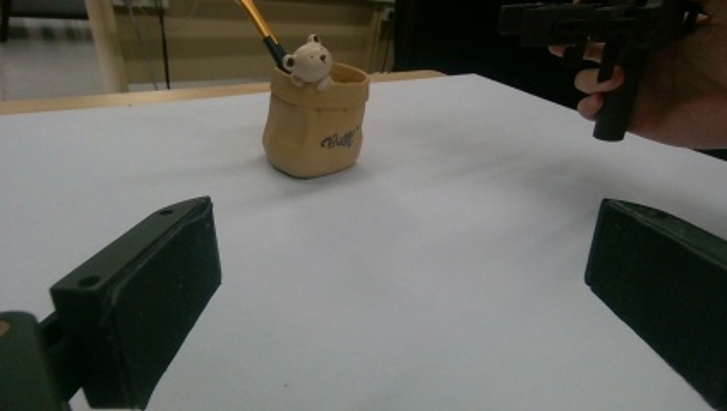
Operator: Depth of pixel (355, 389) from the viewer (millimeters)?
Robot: 162 millimeters
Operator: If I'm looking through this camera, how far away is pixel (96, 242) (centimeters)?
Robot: 21.2 centimeters
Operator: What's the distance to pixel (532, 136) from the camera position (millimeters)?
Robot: 472 millimeters
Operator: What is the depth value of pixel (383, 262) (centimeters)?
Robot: 23.4 centimeters
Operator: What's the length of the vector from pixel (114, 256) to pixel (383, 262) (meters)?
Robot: 0.178 meters
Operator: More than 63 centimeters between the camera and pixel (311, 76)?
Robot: no
